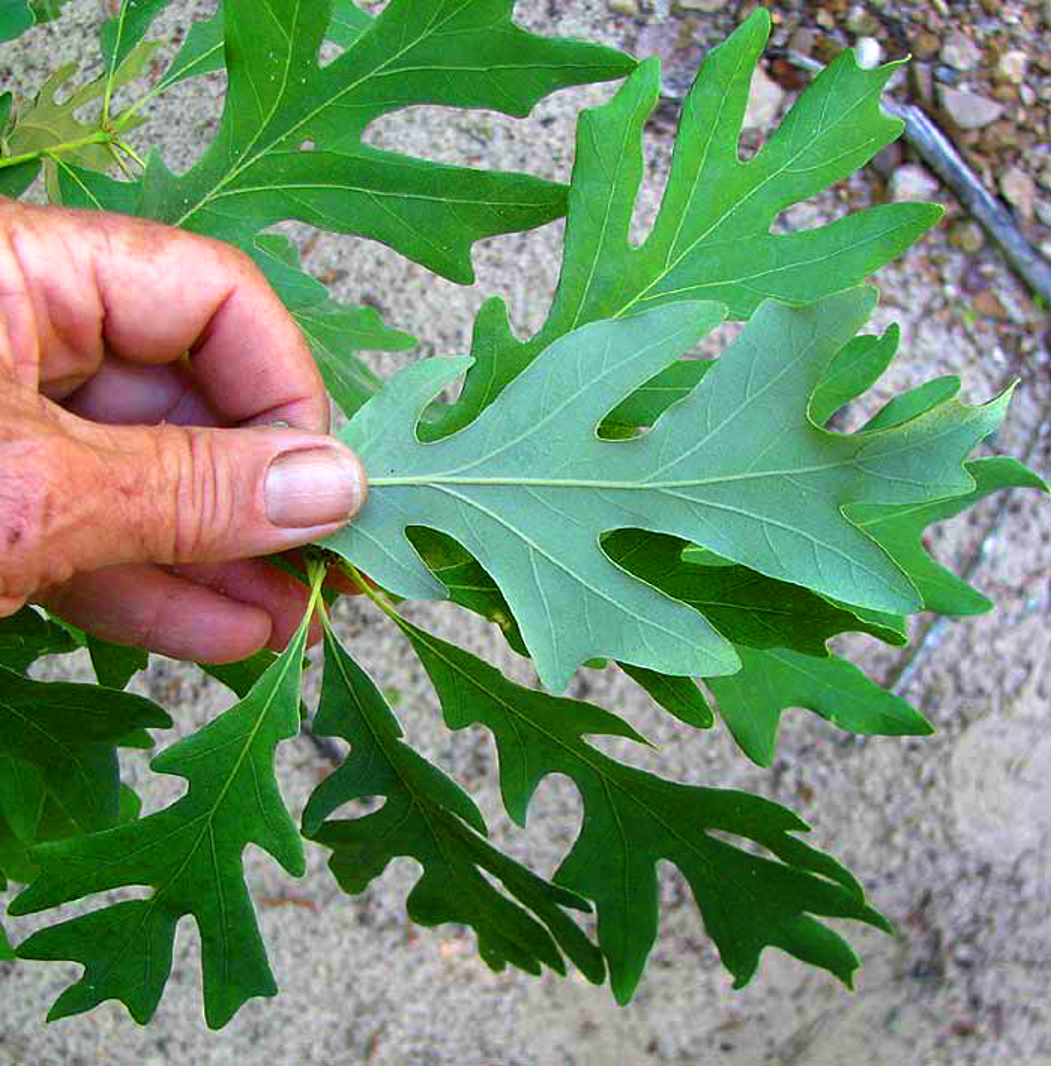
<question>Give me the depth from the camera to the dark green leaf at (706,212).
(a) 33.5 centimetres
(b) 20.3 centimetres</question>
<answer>a</answer>
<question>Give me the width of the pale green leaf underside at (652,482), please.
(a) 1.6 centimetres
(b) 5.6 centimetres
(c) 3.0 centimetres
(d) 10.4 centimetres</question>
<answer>b</answer>
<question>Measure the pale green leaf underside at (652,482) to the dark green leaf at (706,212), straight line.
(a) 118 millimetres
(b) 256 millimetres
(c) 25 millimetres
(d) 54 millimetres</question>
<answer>d</answer>
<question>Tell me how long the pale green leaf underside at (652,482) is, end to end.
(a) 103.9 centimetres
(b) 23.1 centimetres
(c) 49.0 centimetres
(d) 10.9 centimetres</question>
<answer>d</answer>
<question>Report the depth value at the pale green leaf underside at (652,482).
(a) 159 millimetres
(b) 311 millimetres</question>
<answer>b</answer>
